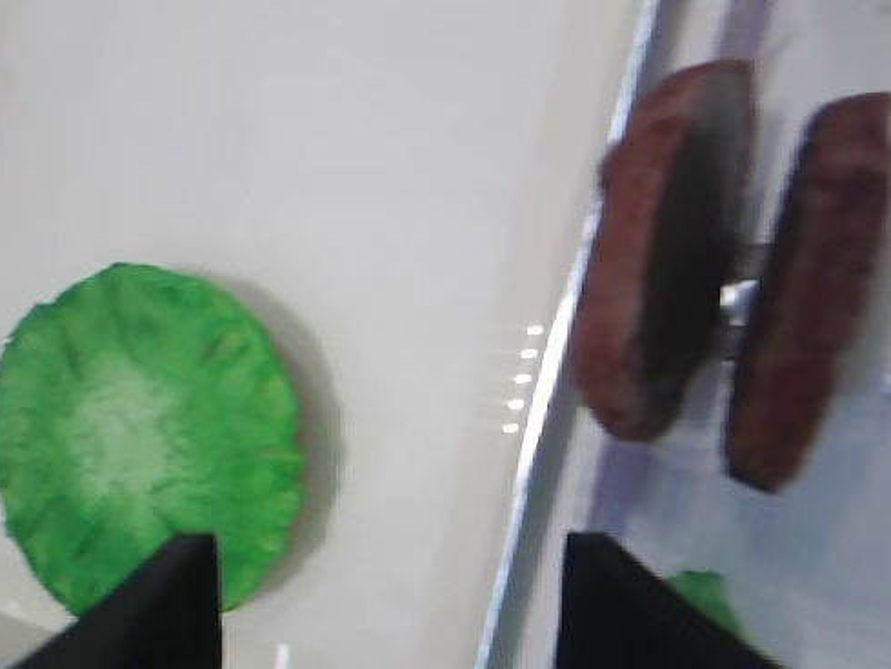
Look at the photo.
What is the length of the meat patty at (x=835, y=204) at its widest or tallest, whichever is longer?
~8.4 cm
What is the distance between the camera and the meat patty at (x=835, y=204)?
~16.3 cm
